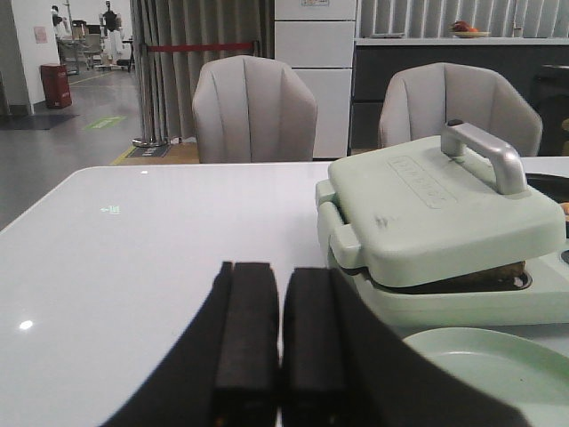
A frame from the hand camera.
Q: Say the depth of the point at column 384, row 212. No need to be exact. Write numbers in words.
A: forty-one centimetres
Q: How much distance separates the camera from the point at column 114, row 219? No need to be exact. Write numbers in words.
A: sixty-four centimetres
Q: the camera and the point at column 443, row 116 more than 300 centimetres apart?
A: no
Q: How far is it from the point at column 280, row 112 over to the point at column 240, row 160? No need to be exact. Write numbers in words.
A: twenty-five centimetres
